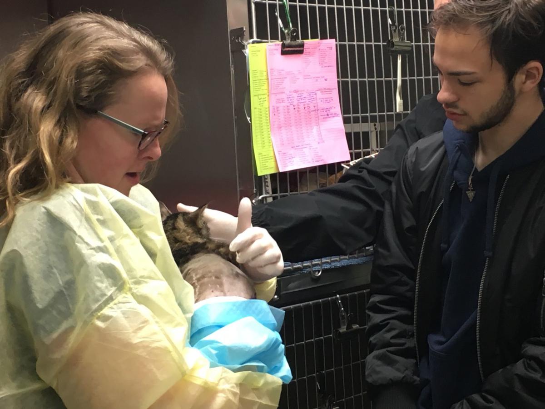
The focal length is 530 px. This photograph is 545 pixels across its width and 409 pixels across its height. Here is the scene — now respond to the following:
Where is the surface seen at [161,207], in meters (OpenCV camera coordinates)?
(-0.25, 0.01, 1.20)

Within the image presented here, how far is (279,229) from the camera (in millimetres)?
1260

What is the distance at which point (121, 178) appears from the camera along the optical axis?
0.83 meters

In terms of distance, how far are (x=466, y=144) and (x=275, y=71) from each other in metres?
0.48

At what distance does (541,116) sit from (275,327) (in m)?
0.70

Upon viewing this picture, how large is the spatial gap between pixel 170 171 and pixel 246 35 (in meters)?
0.39

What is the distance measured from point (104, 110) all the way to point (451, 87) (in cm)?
75

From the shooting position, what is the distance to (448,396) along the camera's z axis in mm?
1122

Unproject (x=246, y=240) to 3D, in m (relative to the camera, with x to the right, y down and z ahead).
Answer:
(-0.05, 0.07, 1.07)

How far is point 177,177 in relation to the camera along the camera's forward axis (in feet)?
4.41

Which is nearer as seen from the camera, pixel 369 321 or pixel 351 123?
pixel 369 321

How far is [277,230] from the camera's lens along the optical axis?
4.12 ft

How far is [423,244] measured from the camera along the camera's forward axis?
1204 mm

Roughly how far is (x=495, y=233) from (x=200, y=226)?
614 mm

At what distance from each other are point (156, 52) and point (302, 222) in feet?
1.92

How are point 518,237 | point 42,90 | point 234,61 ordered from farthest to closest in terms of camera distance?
point 234,61 → point 518,237 → point 42,90

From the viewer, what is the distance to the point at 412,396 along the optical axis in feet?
3.88

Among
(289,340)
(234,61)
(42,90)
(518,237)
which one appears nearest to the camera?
(42,90)

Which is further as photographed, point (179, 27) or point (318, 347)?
point (318, 347)

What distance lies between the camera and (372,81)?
5.13 feet

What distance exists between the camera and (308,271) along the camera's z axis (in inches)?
55.2

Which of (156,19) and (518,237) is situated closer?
(518,237)

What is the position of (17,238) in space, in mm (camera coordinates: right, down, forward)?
(-323, 44, 670)
